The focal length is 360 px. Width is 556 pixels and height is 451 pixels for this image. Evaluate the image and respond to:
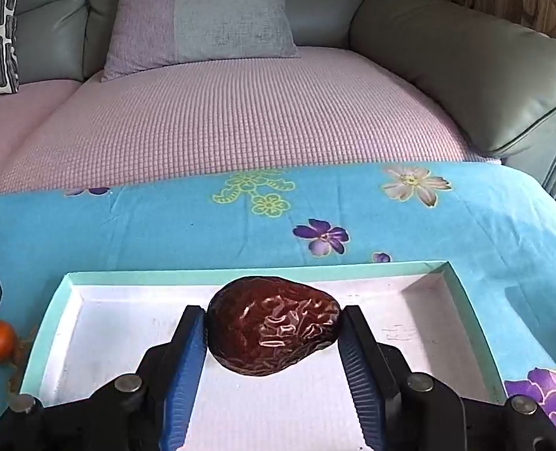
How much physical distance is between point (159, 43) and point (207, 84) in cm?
18.2

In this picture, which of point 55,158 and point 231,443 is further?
point 55,158

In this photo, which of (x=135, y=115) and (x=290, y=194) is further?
(x=135, y=115)

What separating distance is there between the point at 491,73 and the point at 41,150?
69.6 centimetres

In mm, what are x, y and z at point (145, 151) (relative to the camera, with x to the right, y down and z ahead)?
(-167, -94, 430)

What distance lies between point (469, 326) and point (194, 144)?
1.196 ft

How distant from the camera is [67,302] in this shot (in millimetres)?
234

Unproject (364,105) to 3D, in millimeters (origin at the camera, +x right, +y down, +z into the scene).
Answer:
(128, -177, 504)

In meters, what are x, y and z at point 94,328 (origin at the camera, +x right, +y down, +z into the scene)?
(-0.136, 0.077, 0.237)

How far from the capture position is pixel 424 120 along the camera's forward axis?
49.3cm

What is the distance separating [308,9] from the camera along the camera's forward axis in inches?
31.13

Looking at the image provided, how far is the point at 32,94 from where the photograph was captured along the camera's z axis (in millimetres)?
680

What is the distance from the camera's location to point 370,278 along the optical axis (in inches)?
10.14

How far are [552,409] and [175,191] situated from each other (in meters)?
0.391

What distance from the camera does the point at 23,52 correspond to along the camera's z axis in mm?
704

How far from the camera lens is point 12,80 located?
0.656 m

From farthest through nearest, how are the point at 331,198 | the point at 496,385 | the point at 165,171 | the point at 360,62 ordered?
the point at 360,62, the point at 165,171, the point at 331,198, the point at 496,385

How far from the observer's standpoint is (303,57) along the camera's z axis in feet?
2.266

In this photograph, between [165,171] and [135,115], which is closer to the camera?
[165,171]

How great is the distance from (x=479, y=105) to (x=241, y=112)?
357mm

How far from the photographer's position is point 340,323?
0.382 ft

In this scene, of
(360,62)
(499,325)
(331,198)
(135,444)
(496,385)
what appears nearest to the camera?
(135,444)

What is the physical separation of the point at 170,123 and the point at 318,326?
0.421 m
